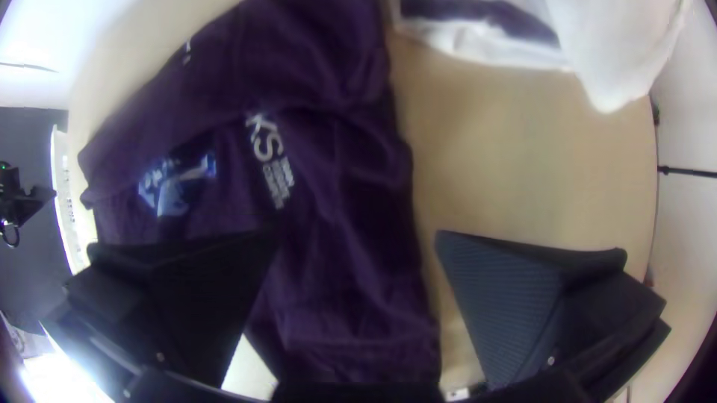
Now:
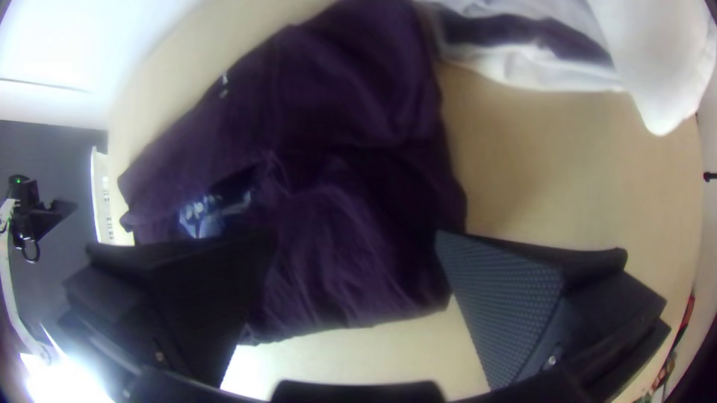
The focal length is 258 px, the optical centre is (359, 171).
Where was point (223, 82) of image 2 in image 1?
[186, 49]
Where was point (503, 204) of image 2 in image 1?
[448, 165]
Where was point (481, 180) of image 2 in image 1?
[427, 142]
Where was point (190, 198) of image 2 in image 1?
[149, 166]
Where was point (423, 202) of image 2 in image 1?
[371, 159]
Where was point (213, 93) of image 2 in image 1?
[176, 60]
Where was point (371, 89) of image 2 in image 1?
[326, 55]
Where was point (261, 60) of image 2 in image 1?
[224, 28]
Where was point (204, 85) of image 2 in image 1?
[165, 56]
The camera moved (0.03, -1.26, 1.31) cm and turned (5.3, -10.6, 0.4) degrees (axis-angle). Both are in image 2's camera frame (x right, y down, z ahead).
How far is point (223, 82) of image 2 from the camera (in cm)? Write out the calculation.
In image 1: (186, 49)
Lens distortion: too large to triangulate
Depth by eye ≈ 22.6 cm
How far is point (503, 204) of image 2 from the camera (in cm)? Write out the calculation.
In image 1: (448, 165)
Lens distortion: too large to triangulate
Depth by eye ≈ 17.4 cm
